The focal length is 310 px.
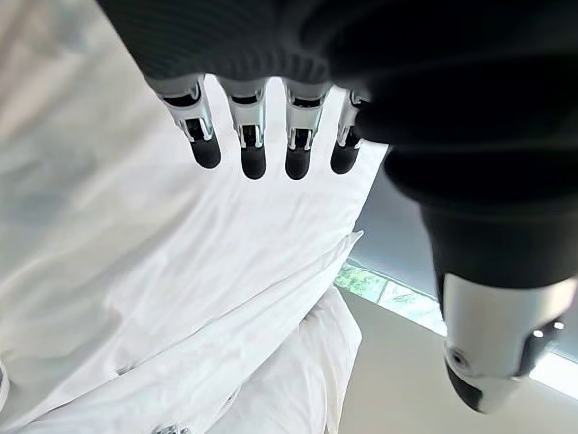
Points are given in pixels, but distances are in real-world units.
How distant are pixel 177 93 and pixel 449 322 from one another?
4.26 inches

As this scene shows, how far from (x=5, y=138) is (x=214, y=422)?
0.578 m

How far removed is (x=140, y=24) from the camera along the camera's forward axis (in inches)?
2.71

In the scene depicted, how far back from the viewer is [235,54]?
7.6 cm

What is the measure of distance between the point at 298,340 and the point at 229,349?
38.0 centimetres

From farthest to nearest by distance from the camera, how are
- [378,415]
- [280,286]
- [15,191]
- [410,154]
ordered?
1. [378,415]
2. [280,286]
3. [15,191]
4. [410,154]

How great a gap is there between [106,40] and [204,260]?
20.9 cm

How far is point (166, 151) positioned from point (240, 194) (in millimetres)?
115

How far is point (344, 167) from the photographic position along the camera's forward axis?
0.564 ft

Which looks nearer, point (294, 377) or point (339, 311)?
point (294, 377)

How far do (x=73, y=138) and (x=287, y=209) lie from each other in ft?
1.026

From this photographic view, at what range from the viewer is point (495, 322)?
6.9cm

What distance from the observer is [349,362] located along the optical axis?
97.0 centimetres

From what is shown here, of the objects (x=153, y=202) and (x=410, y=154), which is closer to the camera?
(x=410, y=154)

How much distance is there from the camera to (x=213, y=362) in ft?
1.602

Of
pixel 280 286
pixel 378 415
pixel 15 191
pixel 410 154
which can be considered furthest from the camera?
pixel 378 415

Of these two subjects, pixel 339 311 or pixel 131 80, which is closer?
pixel 131 80

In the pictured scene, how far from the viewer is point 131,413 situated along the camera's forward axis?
337 mm

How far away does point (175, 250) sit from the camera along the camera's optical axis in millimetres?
287

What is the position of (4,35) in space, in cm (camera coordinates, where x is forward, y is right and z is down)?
(17.7, -15.5, -9.9)

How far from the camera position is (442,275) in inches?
2.91

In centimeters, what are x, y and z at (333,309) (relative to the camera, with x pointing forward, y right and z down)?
(107.2, 15.5, 33.0)

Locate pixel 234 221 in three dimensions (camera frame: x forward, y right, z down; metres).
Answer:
(0.358, -0.064, 0.006)
